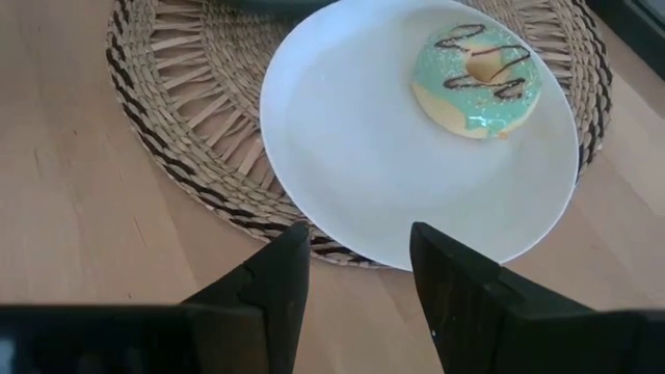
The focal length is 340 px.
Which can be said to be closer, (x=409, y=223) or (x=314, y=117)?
(x=409, y=223)

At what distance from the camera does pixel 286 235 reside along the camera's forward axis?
0.09 m

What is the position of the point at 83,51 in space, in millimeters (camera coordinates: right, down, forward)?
(-172, -93, 231)

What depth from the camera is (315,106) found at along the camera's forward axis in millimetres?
220

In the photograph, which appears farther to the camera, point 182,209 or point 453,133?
point 453,133

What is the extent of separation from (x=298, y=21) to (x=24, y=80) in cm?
18.7

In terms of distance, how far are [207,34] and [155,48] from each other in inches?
1.45

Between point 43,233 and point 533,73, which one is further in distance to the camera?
point 533,73

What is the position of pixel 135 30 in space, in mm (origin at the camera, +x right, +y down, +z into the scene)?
(-140, -111, 238)

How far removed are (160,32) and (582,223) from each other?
316mm

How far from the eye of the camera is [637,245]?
21.6 cm

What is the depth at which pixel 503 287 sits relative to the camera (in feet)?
0.22

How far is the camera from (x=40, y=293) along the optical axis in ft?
0.57

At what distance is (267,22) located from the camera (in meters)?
0.25

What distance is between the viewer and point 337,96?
0.23 metres

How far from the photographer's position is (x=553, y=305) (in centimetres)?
6.0

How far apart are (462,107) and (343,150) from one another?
75 millimetres

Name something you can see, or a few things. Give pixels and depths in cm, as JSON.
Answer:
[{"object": "green donut", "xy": [477, 63], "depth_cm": 22.1}, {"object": "white plate", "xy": [343, 135], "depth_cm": 21.6}]
